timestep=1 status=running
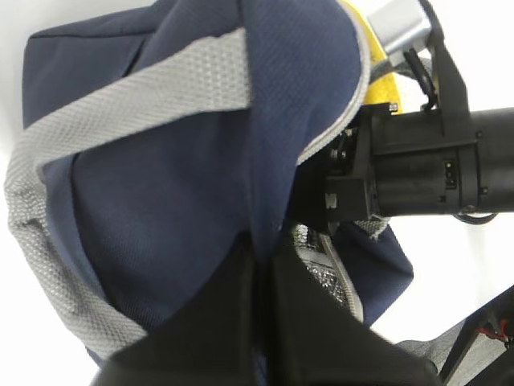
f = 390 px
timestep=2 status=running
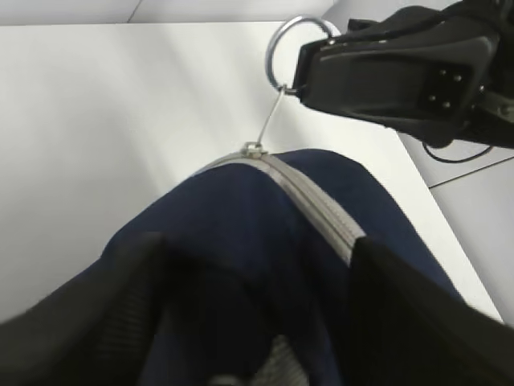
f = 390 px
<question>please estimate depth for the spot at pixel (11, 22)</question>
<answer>Its depth is about 13.7in.</answer>
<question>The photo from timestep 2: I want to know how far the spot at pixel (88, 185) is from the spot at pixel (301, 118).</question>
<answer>Roughly 11.7in.</answer>
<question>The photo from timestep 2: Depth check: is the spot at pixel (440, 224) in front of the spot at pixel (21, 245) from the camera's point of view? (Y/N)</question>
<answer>N</answer>
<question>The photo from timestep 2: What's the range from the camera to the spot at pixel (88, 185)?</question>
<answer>The camera is 12.6in from the spot at pixel (88, 185).</answer>
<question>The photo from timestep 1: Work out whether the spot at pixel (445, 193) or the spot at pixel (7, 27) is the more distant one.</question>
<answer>It's the spot at pixel (7, 27).</answer>
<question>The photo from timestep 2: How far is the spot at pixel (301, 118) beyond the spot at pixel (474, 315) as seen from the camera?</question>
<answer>The gap is 17.7in.</answer>
